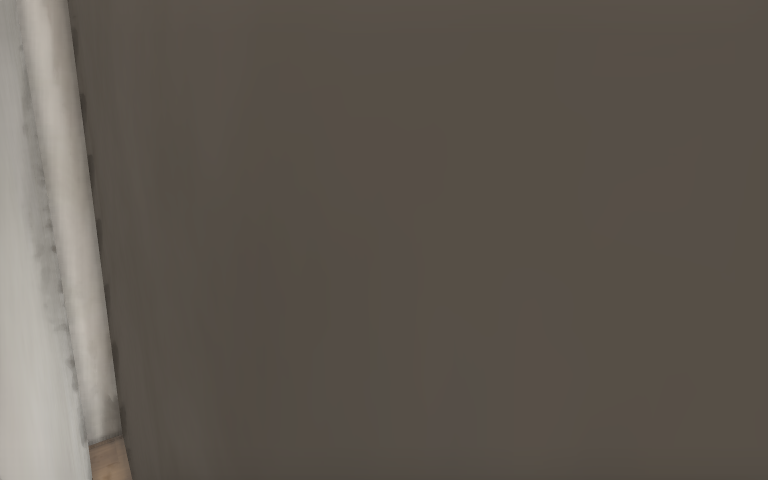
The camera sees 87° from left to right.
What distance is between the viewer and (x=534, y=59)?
8.9 centimetres

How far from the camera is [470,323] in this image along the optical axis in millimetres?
113

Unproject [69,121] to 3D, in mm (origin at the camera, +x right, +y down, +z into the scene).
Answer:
(-1017, -383, 1316)

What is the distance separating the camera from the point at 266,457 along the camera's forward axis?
266mm

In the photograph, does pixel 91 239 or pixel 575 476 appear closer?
pixel 575 476

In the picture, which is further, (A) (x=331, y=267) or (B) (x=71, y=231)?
(B) (x=71, y=231)

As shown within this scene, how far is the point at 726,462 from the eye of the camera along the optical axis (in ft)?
0.231

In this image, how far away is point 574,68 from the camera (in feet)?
0.271

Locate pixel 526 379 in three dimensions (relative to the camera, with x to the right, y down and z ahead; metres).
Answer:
(0.035, 0.034, 0.101)

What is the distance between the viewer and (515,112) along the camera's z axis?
0.094m

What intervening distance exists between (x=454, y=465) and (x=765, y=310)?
9.3cm

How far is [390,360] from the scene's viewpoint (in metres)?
0.145

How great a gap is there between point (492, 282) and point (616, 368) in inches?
1.31

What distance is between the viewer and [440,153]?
11.4 centimetres

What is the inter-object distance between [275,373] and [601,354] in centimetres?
19.2

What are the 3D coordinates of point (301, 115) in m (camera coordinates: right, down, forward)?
(-0.035, -0.053, 0.174)

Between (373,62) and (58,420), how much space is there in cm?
60.4

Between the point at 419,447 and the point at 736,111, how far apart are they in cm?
12.4

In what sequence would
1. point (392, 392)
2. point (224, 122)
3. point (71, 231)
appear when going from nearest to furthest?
point (392, 392)
point (224, 122)
point (71, 231)

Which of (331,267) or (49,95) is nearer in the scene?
(331,267)

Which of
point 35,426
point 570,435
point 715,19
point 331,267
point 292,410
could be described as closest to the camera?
point 715,19

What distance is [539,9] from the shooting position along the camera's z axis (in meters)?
0.087

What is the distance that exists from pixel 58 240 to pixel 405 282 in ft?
5.564
